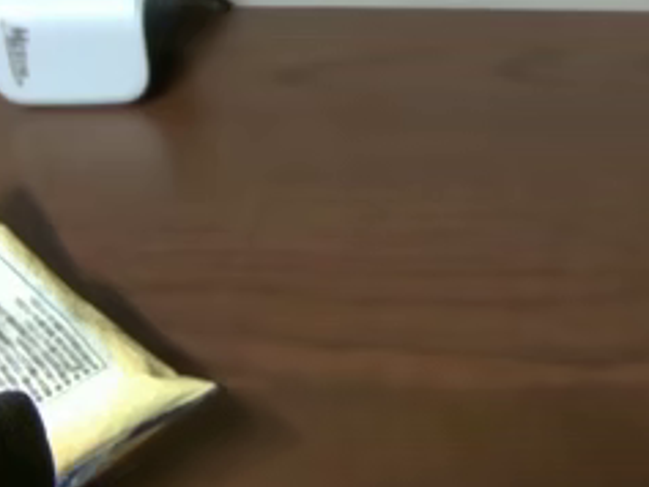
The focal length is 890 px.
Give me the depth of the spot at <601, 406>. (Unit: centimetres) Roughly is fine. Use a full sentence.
The camera's distance to the spot at <601, 406> comes out to 31 cm.

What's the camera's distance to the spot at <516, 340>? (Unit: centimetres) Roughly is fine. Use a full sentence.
The depth of the spot at <516, 340> is 34 cm.

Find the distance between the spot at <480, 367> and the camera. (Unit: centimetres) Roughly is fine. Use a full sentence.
Looking through the camera, the spot at <480, 367> is about 33 cm away.

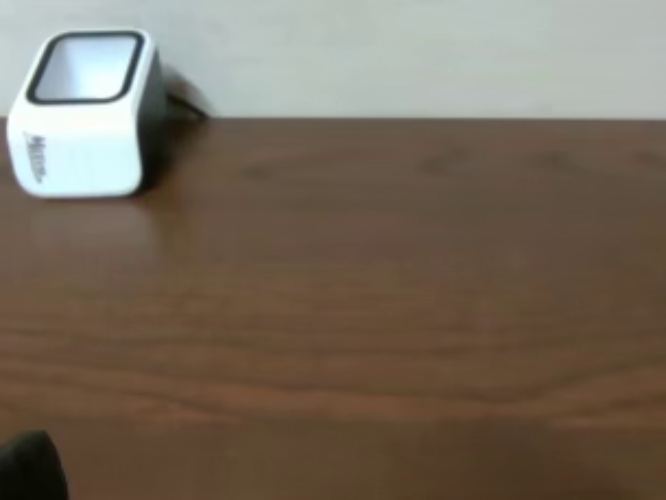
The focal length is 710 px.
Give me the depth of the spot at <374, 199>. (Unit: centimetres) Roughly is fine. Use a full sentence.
The camera's distance to the spot at <374, 199> comes out to 50 cm.

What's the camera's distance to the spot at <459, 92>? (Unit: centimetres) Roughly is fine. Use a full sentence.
The depth of the spot at <459, 92> is 59 cm.

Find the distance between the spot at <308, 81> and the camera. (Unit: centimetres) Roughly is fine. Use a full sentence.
Looking through the camera, the spot at <308, 81> is about 60 cm away.

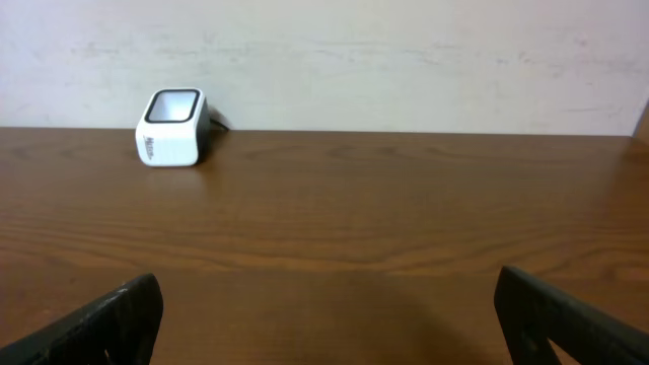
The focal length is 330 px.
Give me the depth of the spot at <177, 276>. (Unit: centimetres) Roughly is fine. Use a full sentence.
The camera's distance to the spot at <177, 276> comes out to 32 cm.

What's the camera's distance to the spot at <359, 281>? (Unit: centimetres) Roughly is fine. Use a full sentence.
The depth of the spot at <359, 281> is 31 cm.

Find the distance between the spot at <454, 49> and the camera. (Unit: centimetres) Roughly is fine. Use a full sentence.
Looking through the camera, the spot at <454, 49> is about 54 cm away.

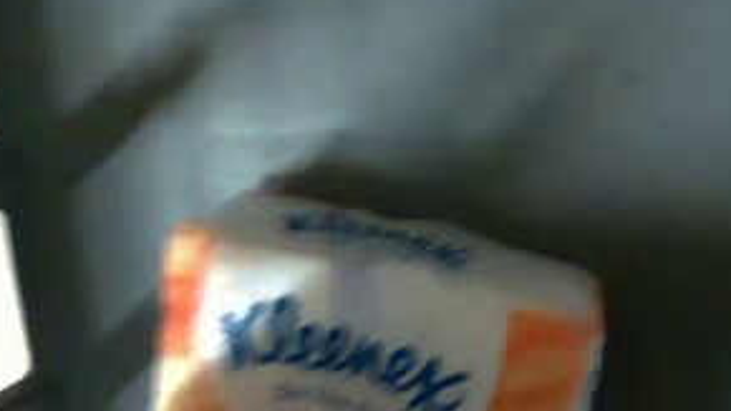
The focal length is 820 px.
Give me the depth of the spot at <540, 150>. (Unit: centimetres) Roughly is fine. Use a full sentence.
The camera's distance to the spot at <540, 150> comes out to 12 cm.

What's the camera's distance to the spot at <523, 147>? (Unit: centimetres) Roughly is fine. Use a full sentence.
The depth of the spot at <523, 147> is 12 cm.

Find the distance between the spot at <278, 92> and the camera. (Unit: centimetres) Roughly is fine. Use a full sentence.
Looking through the camera, the spot at <278, 92> is about 13 cm away.

